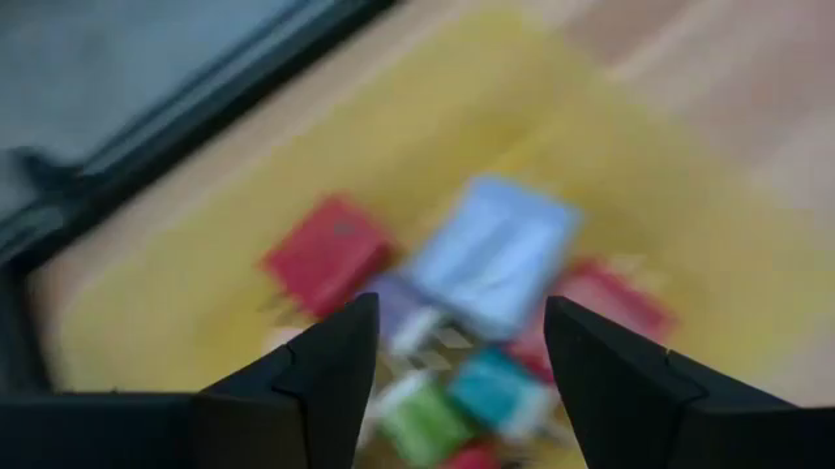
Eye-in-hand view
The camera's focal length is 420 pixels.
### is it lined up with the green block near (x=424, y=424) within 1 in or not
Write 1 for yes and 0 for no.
0

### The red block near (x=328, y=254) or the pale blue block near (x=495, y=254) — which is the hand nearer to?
pale blue block

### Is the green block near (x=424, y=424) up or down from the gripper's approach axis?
down

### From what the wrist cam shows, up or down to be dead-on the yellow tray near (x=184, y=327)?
down

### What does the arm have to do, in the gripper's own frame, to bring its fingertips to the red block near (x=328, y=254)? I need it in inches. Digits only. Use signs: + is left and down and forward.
2.2, 1.0, 3.9

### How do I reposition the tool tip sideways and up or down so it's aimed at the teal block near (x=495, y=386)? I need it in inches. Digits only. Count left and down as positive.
-0.8, 2.4

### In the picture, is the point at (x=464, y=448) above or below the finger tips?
below

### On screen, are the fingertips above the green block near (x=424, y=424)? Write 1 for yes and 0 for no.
1

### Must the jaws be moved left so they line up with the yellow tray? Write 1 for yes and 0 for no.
1

